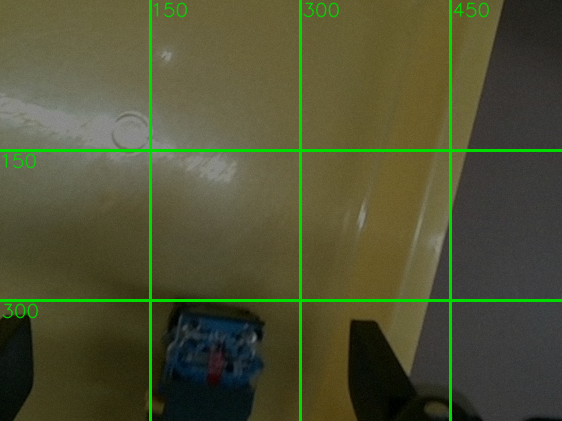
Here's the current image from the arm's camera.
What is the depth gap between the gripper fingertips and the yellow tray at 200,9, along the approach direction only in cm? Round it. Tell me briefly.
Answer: 8 cm more.
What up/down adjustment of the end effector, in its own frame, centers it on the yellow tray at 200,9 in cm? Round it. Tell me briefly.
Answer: You need 11 cm up.
